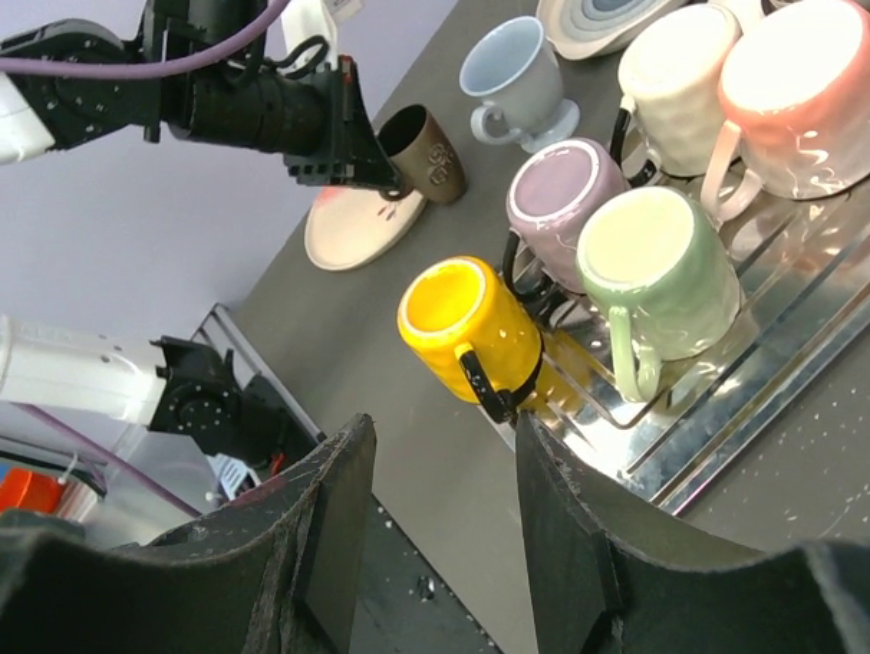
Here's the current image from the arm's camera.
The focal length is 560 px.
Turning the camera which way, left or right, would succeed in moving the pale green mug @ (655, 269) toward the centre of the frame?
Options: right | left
right
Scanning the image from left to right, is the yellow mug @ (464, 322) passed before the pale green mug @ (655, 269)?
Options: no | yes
yes
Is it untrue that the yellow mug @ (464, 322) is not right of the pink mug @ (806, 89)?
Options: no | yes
no
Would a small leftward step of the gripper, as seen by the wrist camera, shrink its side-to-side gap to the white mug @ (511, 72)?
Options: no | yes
no
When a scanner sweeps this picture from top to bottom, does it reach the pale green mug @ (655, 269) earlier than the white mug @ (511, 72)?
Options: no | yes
no
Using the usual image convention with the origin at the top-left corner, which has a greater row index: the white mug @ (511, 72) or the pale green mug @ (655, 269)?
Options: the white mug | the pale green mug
the pale green mug
